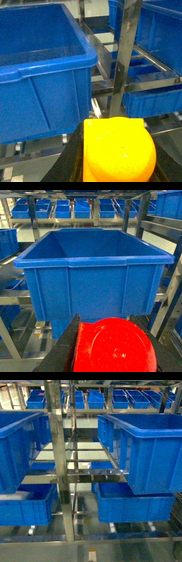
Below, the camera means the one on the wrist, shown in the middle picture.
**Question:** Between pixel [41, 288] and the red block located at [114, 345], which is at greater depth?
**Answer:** Pixel [41, 288] is further away.

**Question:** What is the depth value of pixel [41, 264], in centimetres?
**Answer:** Estimated at 30.5 cm.

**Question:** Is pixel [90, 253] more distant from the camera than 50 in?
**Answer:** no

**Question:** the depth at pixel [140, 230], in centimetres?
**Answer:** 100.7 cm.

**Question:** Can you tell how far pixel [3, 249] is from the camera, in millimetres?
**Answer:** Close to 904 mm.

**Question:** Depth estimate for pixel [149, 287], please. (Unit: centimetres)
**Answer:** Its depth is about 37.1 cm.

